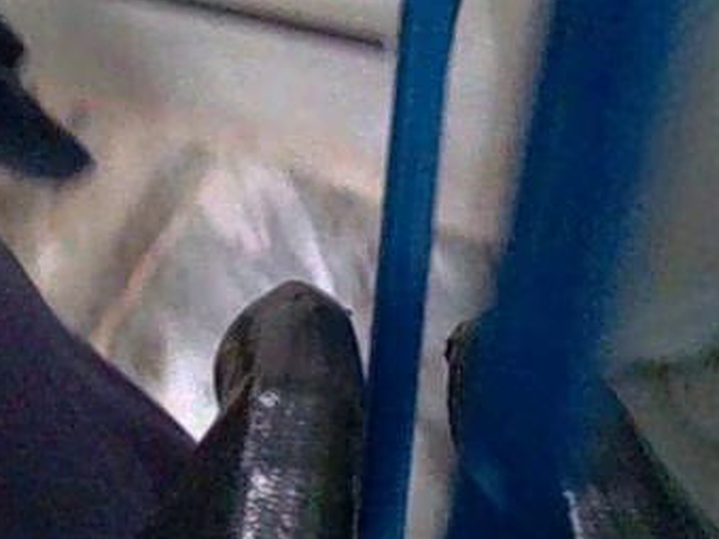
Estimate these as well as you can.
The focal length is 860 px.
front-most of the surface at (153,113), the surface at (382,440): the surface at (382,440)
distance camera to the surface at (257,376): 74 millimetres
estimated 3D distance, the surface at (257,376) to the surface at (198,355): 665 millimetres
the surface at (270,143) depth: 766 millimetres
